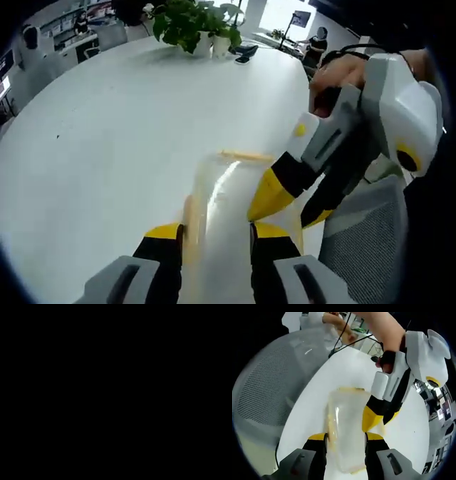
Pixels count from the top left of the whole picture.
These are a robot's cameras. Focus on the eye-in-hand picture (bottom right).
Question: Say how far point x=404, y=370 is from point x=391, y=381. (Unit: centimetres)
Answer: 2.6 cm.

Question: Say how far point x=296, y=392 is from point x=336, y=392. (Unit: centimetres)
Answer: 14.1 cm.

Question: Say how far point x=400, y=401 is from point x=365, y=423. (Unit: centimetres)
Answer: 8.0 cm.

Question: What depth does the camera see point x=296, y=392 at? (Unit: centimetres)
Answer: 21.4 cm.

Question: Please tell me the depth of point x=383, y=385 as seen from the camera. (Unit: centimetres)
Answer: 7.3 cm.

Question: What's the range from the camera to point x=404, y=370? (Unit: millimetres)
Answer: 63 mm.

